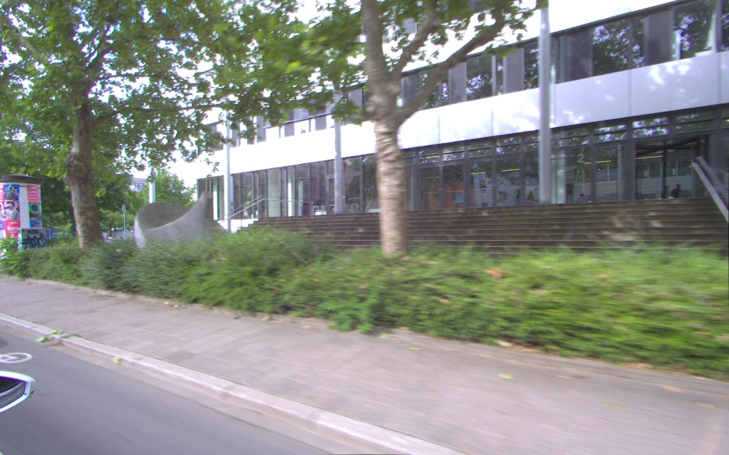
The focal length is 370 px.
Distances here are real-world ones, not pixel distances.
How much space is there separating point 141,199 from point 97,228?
120ft

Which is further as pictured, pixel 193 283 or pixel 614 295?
pixel 193 283

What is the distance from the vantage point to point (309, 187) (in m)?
27.7

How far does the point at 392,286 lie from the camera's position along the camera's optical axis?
4.92 m

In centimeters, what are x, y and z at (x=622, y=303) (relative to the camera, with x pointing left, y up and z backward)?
(-269, -69, -389)

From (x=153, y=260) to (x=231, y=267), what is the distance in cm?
254

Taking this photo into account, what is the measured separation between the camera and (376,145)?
537cm

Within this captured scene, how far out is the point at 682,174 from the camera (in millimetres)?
43844

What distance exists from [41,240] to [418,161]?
16.3m

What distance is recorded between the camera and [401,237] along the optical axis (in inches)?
215

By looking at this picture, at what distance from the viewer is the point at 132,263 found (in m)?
8.09

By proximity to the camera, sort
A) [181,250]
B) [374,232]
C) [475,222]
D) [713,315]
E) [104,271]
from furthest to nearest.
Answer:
1. [374,232]
2. [475,222]
3. [104,271]
4. [181,250]
5. [713,315]

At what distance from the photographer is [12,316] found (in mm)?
6825

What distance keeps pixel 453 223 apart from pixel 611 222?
172 inches

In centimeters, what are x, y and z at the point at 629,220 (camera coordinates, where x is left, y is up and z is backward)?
(-698, 36, -985)

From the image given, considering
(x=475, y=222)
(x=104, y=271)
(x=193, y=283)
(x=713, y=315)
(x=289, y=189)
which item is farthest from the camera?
(x=289, y=189)

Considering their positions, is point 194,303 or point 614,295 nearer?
point 614,295

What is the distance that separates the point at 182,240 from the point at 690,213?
12.3 m

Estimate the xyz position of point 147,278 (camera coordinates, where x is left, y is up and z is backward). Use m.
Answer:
(4.61, -0.91, -7.89)

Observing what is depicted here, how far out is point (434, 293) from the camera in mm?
4740

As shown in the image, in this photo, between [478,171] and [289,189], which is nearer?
[289,189]

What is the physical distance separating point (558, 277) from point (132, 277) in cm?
802

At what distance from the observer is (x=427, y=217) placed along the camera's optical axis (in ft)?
44.2
